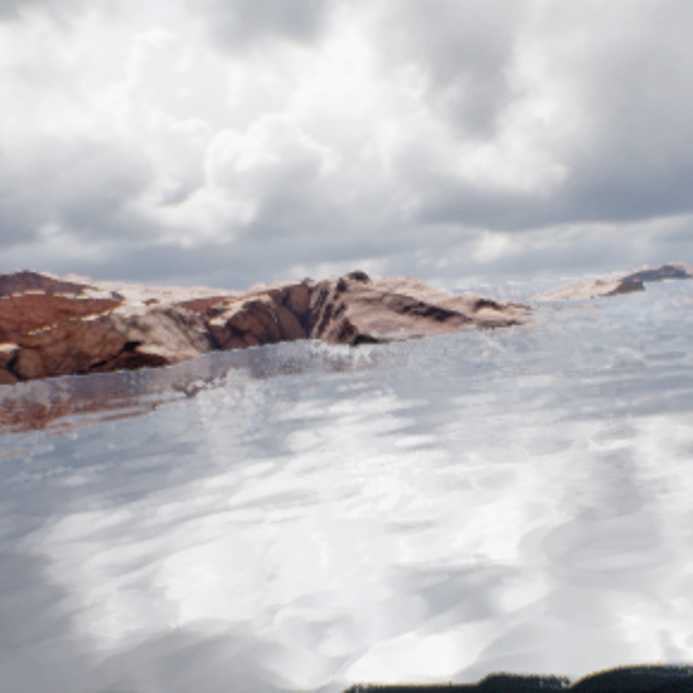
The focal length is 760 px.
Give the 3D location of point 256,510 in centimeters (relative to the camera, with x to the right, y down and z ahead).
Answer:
(-362, 675, 3111)

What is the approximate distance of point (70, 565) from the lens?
26.9m

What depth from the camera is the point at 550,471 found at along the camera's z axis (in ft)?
104

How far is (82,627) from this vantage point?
21220 millimetres

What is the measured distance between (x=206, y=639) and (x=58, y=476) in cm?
2586

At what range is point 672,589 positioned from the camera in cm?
1868

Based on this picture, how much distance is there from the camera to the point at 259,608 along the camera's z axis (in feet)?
68.3

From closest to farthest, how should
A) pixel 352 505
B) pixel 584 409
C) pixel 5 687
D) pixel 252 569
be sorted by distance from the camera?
pixel 5 687 → pixel 252 569 → pixel 352 505 → pixel 584 409

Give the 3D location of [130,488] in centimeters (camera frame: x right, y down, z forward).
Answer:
(-1039, 703, 3766)

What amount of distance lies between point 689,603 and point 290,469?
22.9m

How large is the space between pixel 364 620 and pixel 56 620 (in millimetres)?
9294

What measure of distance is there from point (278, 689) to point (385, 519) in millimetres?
11881

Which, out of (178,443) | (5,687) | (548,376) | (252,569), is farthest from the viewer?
(548,376)

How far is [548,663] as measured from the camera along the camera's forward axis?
51.7ft

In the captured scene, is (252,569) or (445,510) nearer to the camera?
(252,569)

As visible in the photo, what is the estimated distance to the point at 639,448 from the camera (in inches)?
1335

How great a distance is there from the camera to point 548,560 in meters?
21.7

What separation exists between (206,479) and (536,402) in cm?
2230

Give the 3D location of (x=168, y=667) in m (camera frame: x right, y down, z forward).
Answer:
(-4.30, 7.77, 17.98)

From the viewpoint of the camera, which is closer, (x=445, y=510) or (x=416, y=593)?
(x=416, y=593)

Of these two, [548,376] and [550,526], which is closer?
[550,526]

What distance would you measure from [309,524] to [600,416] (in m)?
20.8

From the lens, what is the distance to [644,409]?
42.3 metres
